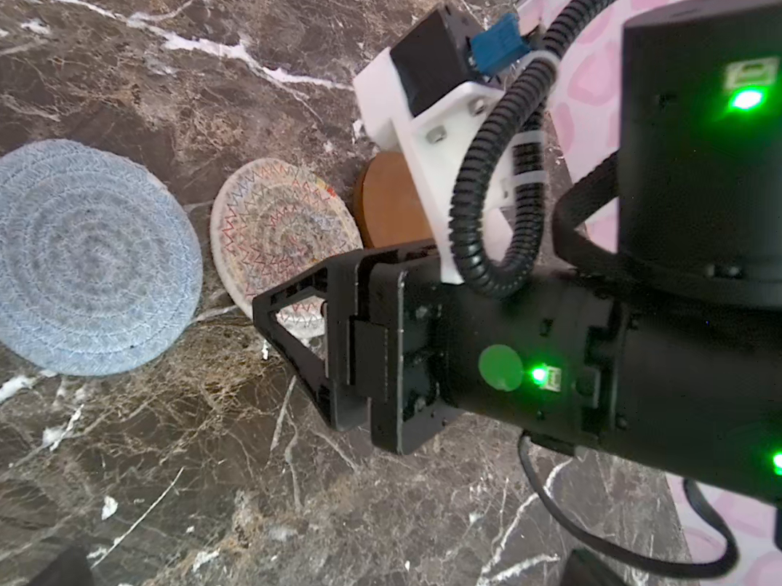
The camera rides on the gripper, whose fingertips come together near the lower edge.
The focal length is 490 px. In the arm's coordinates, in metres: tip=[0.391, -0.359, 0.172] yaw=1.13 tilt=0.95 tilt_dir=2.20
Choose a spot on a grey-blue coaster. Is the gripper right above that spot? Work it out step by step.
Grey-blue coaster: at (76, 245)
Spot straight below the gripper: (117, 522)
Offset right in the picture ≈ -0.035 m
Offset up in the picture ≈ 0.114 m
Picture right, in the arm's axes = (cos(yaw), sin(yaw)) = (cos(1.13), sin(1.13)) = (0.427, 0.904)
Picture up, in the arm's axes = (-sin(yaw), cos(yaw)) = (-0.904, 0.427)
Move = offset right * picture right + offset up * picture up = -0.035 * (0.427, 0.904) + 0.114 * (-0.904, 0.427) = (-0.118, 0.017) m
New position = tip + move = (0.391, -0.359) + (-0.118, 0.017) = (0.273, -0.342) m
Distance to move = sqrt((-0.118)^2 + 0.017^2) = 0.119 m
Lined up (within 0.02 m)? 0.119 >= 0.02, so no
